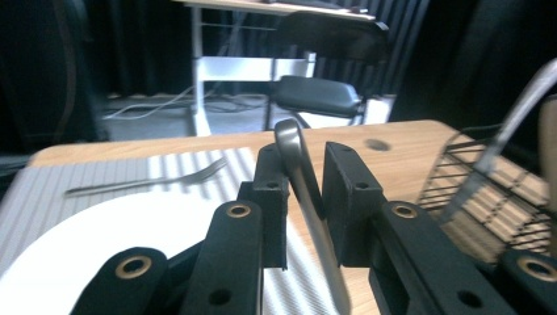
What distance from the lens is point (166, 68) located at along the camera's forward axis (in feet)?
6.66

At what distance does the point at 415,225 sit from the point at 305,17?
3.463 ft

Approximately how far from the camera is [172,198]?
1.079 feet

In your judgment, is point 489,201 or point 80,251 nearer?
point 80,251

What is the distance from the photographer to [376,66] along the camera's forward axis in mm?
1065

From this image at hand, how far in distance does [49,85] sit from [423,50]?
1723 mm

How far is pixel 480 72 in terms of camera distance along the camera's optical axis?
1361 millimetres

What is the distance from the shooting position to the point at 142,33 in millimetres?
1859

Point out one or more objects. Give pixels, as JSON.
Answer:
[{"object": "knife", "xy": [315, 223]}]

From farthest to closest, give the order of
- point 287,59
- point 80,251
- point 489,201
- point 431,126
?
point 287,59
point 431,126
point 489,201
point 80,251

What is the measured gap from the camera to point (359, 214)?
0.253ft

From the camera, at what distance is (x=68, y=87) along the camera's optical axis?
127.9cm

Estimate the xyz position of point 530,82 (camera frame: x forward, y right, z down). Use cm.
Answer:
(116.8, 103.8, -31.4)

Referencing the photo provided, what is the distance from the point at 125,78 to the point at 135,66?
0.11 metres

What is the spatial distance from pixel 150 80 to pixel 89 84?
74.0 cm

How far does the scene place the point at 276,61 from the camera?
1.16 metres

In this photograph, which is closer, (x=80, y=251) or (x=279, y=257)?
(x=279, y=257)

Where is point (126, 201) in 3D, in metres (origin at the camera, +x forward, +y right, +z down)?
(0.316, -0.169, 0.048)
